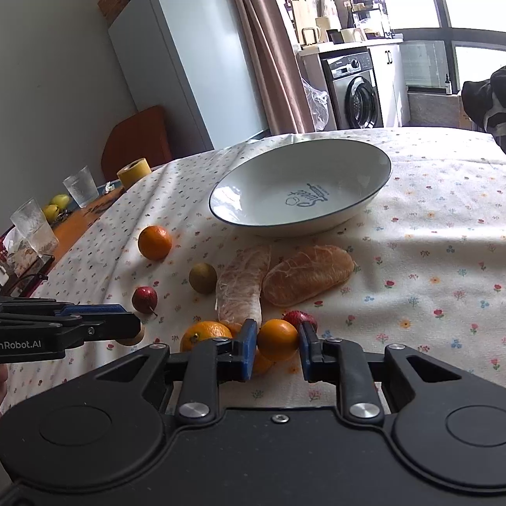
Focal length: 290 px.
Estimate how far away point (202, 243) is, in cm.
32.7
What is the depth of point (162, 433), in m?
0.047
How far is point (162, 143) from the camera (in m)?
1.073
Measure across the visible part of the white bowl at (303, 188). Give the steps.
Physical size ≈ 19.5 cm
Edge pixels: (209, 208), (391, 169)
Apparent size = sqrt((391 - 209)^2 + (208 - 169)^2) = 186 px
